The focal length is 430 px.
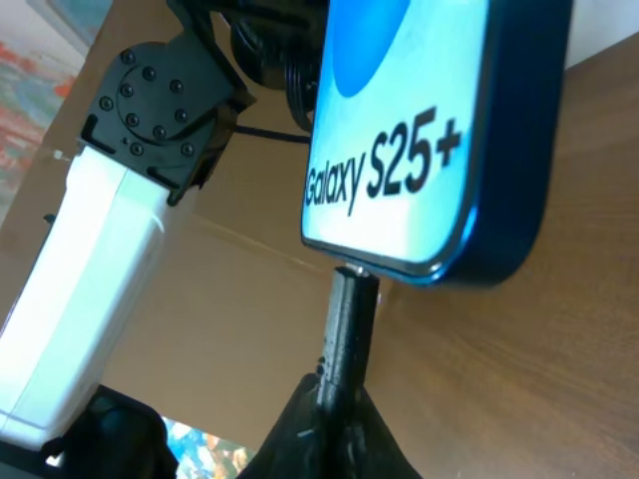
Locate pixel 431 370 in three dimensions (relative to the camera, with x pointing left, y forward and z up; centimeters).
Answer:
(-16.3, 61.8, -19.0)

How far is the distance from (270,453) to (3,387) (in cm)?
26.7

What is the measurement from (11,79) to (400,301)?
6.937 feet

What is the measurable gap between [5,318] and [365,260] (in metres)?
0.95

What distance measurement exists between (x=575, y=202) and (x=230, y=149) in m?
0.64

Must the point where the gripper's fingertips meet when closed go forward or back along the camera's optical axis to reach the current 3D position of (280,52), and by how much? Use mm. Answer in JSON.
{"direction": "forward", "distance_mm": 115}

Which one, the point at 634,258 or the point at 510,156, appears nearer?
the point at 510,156

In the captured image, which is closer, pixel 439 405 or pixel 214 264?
pixel 439 405

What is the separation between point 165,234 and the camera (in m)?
0.25

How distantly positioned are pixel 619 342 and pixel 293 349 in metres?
0.64

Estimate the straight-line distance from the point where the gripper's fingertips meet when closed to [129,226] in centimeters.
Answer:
18.6

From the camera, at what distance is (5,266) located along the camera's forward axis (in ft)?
2.67

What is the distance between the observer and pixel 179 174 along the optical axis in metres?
0.23

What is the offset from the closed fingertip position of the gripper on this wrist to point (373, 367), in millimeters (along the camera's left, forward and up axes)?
(-102, 741, -215)

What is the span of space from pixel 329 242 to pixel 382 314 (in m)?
0.86

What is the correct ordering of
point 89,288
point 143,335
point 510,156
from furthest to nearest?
point 143,335 → point 89,288 → point 510,156

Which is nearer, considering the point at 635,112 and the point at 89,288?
the point at 89,288

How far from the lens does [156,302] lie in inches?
34.00

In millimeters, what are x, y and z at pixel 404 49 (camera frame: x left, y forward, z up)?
(-13, 65, 29)

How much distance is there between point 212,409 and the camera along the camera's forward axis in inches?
34.21

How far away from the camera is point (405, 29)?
66 mm

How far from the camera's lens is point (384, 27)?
0.08 meters

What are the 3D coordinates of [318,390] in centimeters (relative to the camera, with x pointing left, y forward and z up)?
(0.0, 8.2, -2.9)

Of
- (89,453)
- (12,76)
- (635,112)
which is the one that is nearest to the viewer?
(89,453)

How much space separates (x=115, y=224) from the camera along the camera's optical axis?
24.0 centimetres

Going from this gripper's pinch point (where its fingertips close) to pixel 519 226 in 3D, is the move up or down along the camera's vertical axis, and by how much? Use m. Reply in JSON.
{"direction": "up", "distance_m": 0.036}

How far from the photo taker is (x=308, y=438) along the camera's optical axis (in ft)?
0.22
